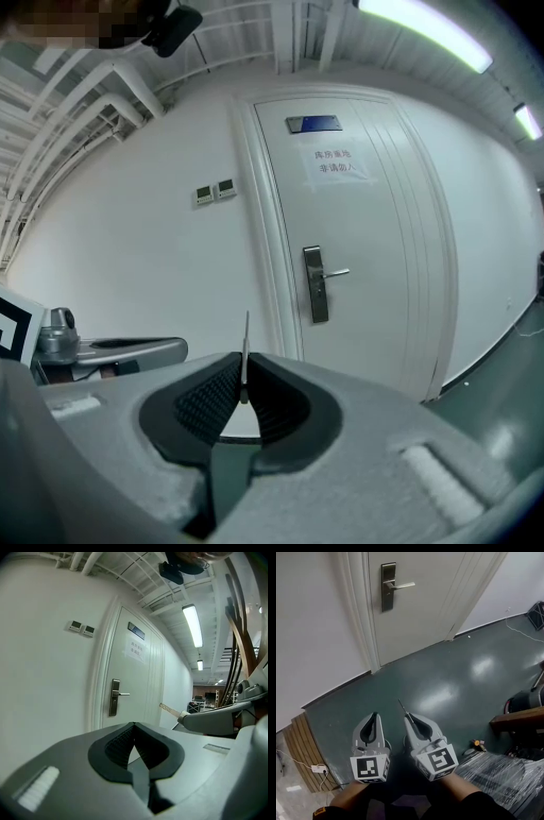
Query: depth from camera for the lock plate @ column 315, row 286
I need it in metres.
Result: 0.667m
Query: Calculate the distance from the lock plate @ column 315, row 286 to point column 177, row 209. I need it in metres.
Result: 0.720m
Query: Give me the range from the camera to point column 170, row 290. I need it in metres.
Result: 0.671m
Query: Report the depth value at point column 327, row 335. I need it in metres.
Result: 0.683m
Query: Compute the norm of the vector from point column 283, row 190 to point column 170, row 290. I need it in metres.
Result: 0.693m
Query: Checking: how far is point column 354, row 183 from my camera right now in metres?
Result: 0.650m
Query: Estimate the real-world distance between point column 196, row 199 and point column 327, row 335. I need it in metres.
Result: 0.855m
